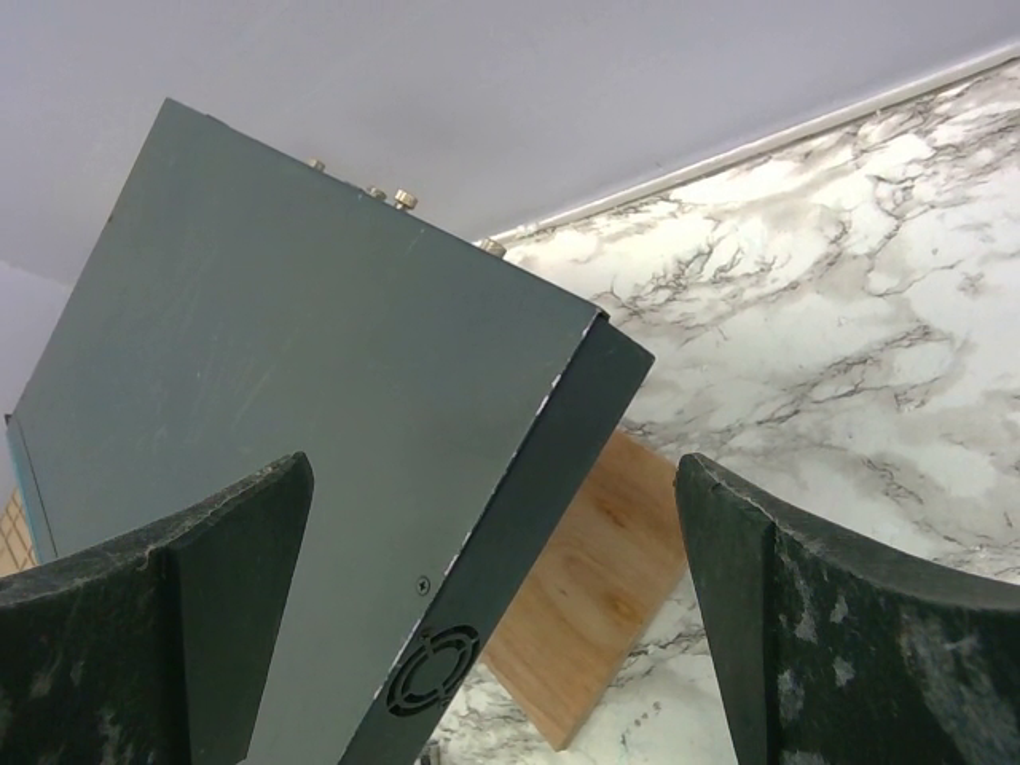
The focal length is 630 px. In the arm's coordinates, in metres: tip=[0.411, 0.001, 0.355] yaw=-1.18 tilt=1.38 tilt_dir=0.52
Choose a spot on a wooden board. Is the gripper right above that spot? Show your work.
Wooden board: pixel (611, 564)
Going straight down, the gripper lands at: (815, 608)
Error right in the picture ~ -0.136 m
Error up in the picture ~ 0.043 m
Picture right, in the arm's axes = (cos(yaw), sin(yaw)) = (cos(-1.18), sin(-1.18)) = (0.381, -0.925)
Picture up, in the arm's axes = (-sin(yaw), cos(yaw)) = (0.925, 0.381)
Move = error right * picture right + error up * picture up = -0.136 * (0.381, -0.925) + 0.043 * (0.925, 0.381) = (-0.012, 0.142) m
Target = tip + move = (0.411, 0.001) + (-0.012, 0.142) = (0.399, 0.143) m
Distance to move = sqrt((-0.012)**2 + 0.142**2) = 0.143 m
Lined up (within 0.02 m)? 0.143 >= 0.02, so no
